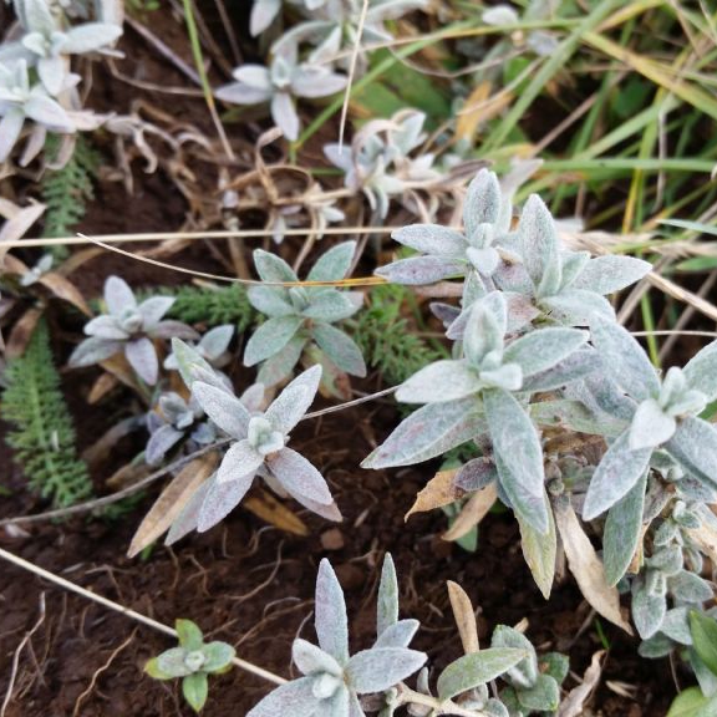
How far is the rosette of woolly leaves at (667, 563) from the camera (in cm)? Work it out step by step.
Edge pixels: (699, 505), (639, 635)
Actual size ≈ 2.8 cm
Size in pixels = √((699 - 639)² + (635 - 505)²) = 143 px
Focal length ≈ 1080 px
Depth = focal length × actual size / size in pixels = 1080 × 2.8 / 143 = 21.1 cm
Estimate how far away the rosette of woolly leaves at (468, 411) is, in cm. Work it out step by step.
Edge pixels: (586, 331), (515, 512)
Actual size ≈ 3.2 cm
Size in pixels = √((586 - 515)² + (512 - 331)²) = 194 px
Depth = focal length × actual size / size in pixels = 1080 × 3.2 / 194 = 17.8 cm
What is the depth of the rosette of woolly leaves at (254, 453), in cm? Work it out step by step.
Edge pixels: (166, 541), (342, 517)
Actual size ≈ 3.3 cm
Size in pixels = √((342 - 166)² + (541 - 517)²) = 178 px
Depth = focal length × actual size / size in pixels = 1080 × 3.3 / 178 = 20.0 cm
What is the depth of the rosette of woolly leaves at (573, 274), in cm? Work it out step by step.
Edge pixels: (506, 248), (616, 315)
Actual size ≈ 2.4 cm
Size in pixels = √((616 - 506)² + (315 - 248)²) = 129 px
Depth = focal length × actual size / size in pixels = 1080 × 2.4 / 129 = 20.1 cm
